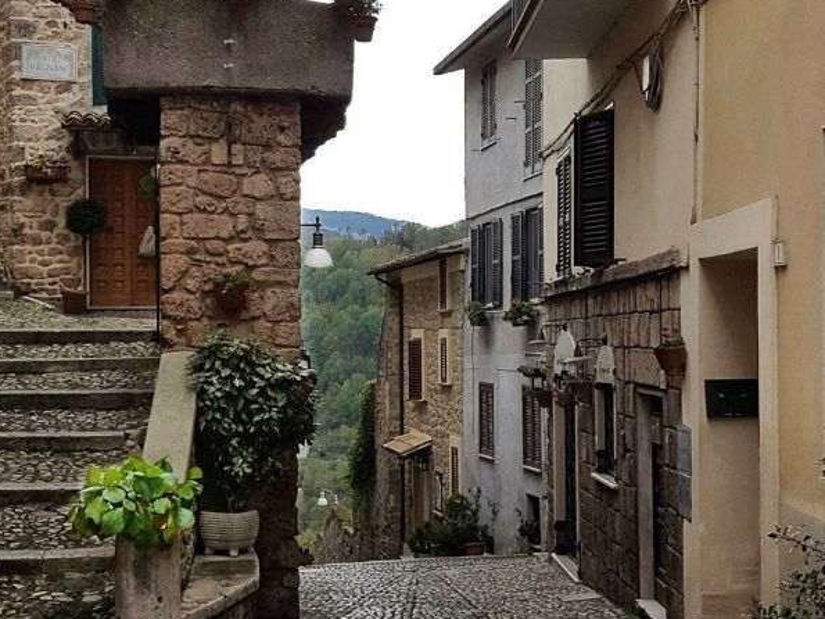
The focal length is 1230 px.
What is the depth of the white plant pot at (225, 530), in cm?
747.7
